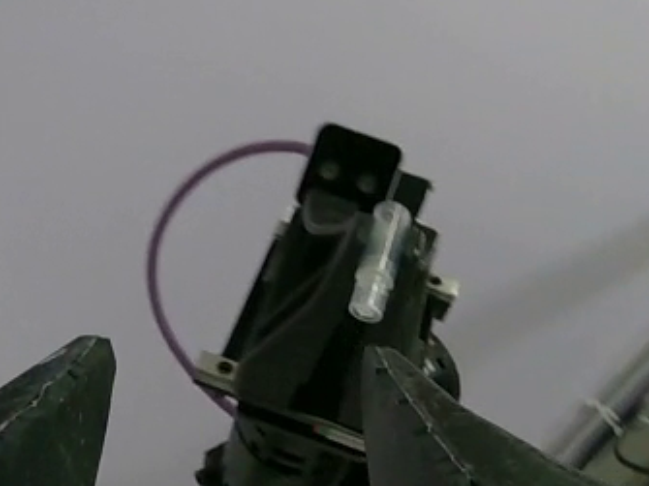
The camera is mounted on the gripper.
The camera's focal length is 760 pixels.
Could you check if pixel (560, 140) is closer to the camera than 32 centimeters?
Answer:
no
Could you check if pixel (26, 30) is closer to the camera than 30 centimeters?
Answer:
no
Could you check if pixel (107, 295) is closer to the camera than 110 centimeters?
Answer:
yes
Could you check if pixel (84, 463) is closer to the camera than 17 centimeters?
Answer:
yes
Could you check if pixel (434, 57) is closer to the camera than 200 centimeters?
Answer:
yes
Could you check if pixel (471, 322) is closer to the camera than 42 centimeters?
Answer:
no
